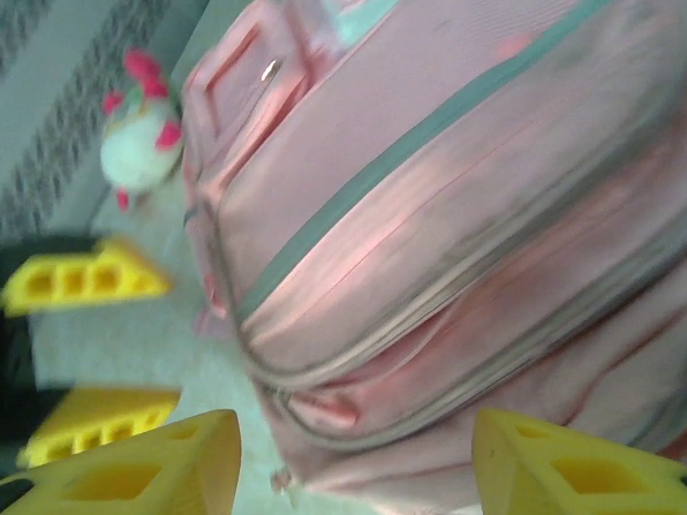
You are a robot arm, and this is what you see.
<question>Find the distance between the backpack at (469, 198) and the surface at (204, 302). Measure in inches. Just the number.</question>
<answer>12.4</answer>
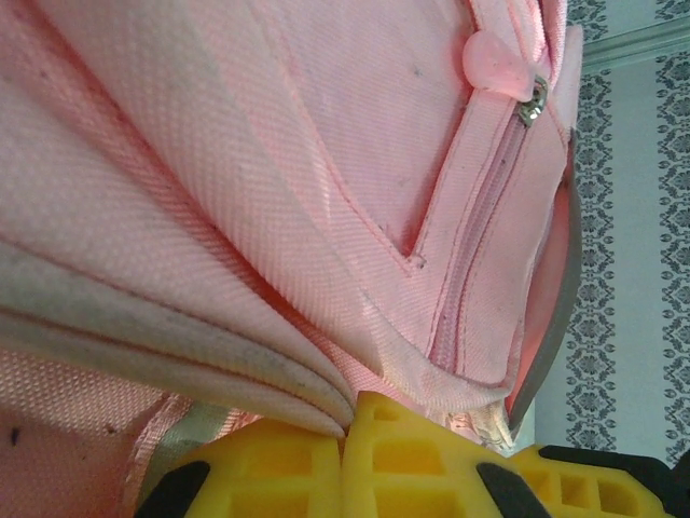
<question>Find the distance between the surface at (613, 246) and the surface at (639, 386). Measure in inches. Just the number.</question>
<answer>8.9</answer>
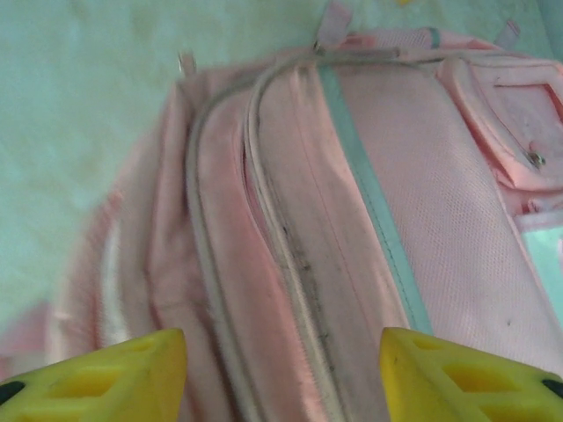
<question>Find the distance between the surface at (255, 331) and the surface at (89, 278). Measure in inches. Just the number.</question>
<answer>3.0</answer>
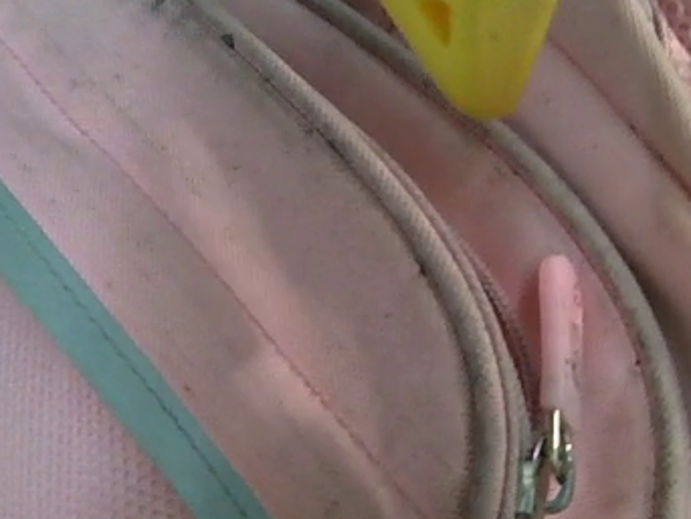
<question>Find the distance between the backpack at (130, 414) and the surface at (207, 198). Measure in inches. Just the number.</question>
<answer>1.5</answer>
